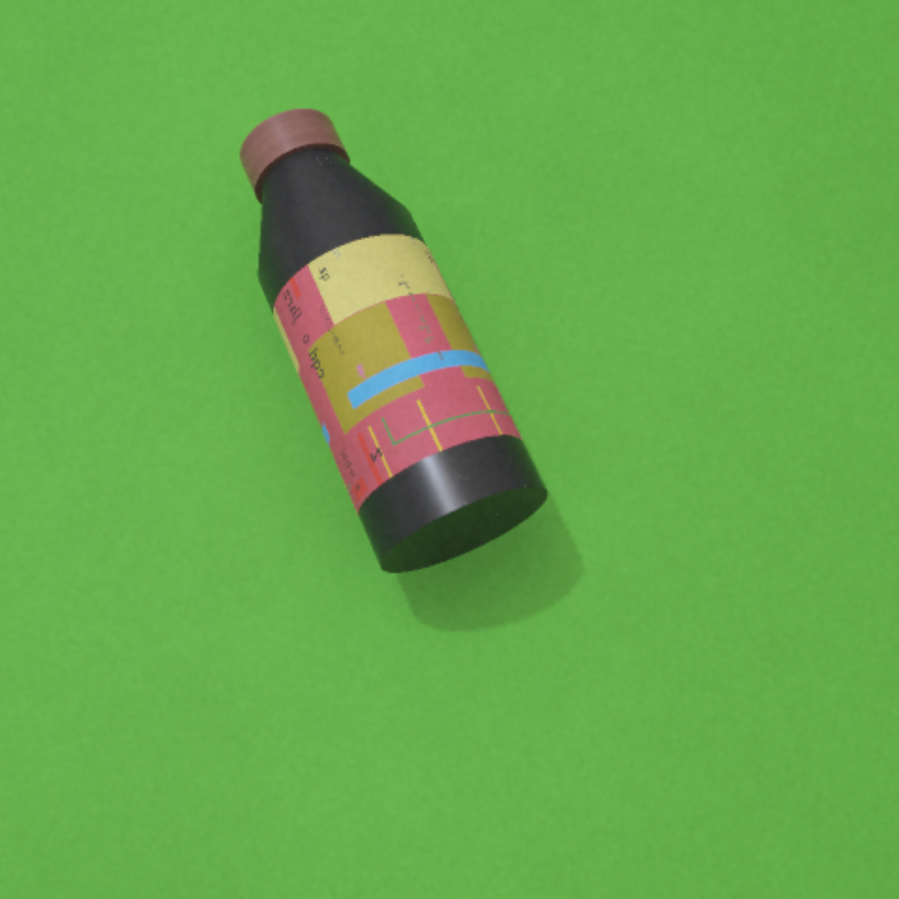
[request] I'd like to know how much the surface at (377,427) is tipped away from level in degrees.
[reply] 30
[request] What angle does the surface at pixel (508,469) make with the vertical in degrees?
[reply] 54
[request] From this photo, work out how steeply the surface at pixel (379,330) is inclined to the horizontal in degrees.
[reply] 4
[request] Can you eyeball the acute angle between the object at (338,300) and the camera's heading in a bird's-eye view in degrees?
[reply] 24
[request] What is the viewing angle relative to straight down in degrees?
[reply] 20
